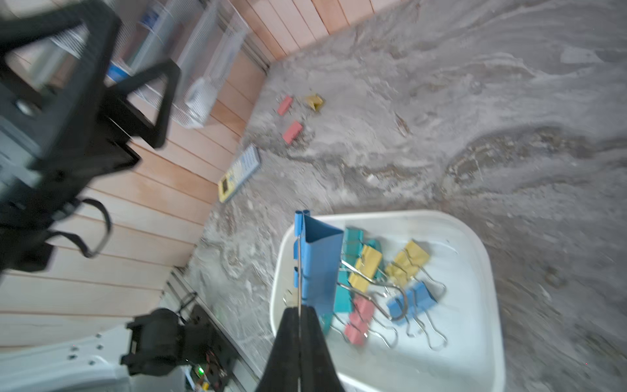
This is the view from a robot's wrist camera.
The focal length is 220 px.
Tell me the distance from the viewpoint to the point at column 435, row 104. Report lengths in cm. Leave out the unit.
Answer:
33.5
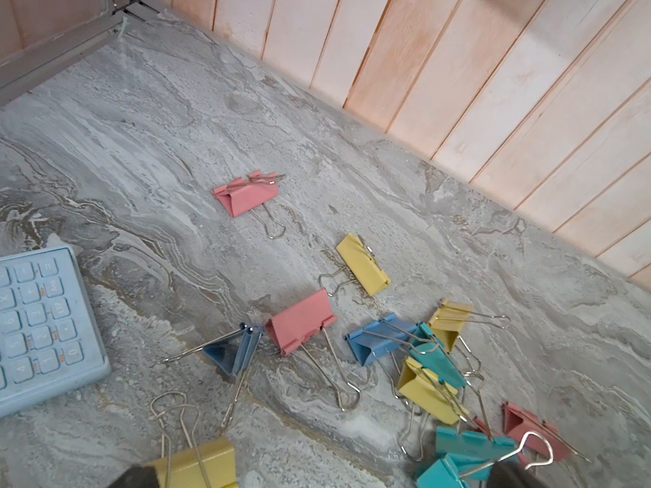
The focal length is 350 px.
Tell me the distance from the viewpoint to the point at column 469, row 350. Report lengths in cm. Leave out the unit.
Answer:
29.8
